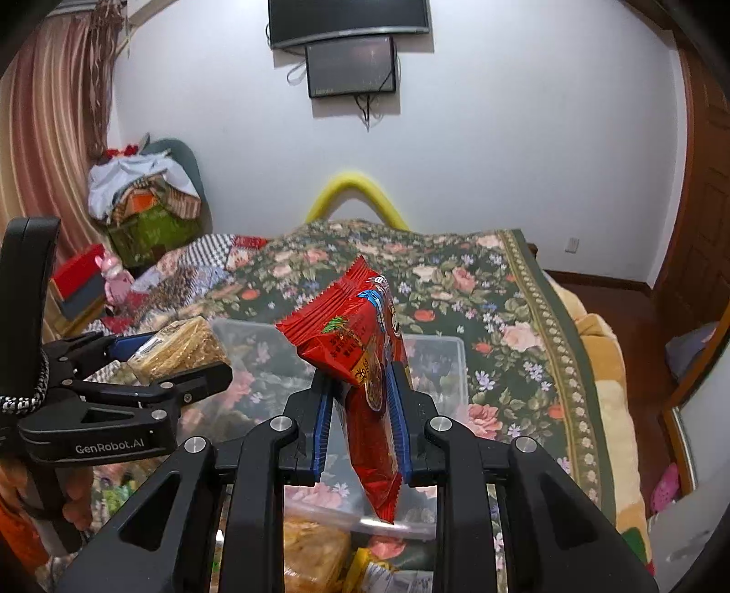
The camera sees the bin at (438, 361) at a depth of 24.4 centimeters.
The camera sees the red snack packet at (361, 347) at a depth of 10.2 centimeters.
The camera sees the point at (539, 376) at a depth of 25.6 centimeters.
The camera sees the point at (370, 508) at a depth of 18.0 centimeters.
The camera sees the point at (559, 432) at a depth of 19.7 centimeters.
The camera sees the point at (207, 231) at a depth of 160.5 centimeters.
